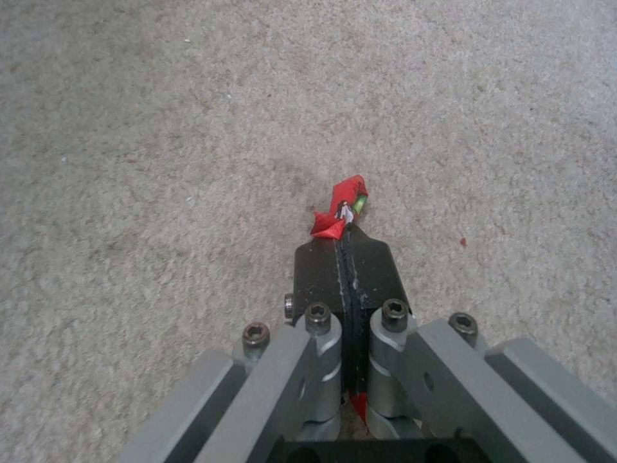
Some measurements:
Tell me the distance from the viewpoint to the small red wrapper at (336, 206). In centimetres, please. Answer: 13.1 cm
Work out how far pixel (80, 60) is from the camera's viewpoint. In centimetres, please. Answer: 15.2 cm
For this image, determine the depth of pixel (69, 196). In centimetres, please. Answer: 12.3 cm
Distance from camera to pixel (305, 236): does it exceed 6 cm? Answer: Yes
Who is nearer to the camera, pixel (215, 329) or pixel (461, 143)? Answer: Pixel (215, 329)
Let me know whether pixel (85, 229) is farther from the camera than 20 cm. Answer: No
